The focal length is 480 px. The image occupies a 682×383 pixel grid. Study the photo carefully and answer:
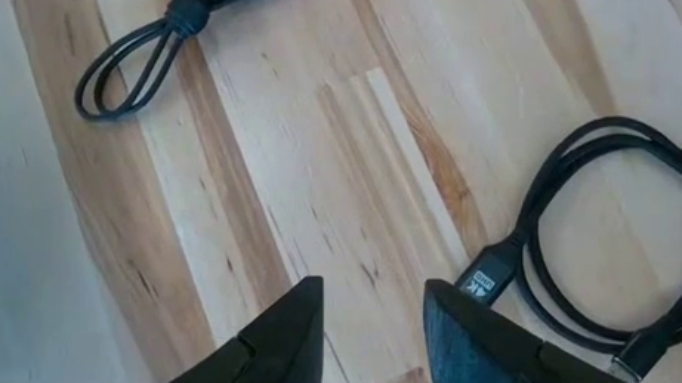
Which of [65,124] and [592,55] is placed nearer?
[65,124]

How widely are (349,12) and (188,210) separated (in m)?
0.144

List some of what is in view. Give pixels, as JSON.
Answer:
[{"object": "coiled USB cable", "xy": [617, 256]}]

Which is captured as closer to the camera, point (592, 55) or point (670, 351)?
point (670, 351)

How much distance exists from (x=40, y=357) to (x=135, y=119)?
12.7cm

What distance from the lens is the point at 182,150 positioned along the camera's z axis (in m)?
0.253

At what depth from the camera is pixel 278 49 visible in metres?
0.272

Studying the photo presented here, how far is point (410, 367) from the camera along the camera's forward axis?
0.228 metres

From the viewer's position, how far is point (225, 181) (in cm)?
24.9

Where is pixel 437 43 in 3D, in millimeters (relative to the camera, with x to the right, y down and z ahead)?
(54, -83, 278)

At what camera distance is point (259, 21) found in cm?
27.6

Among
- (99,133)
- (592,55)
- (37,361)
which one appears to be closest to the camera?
(37,361)

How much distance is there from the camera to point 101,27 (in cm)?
27.0

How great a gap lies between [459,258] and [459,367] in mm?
166

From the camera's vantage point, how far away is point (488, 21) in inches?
11.17

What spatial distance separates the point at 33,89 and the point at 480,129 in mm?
242

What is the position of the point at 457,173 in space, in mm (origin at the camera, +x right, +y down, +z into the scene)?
(62, -9, 257)

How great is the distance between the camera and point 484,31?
0.282 metres
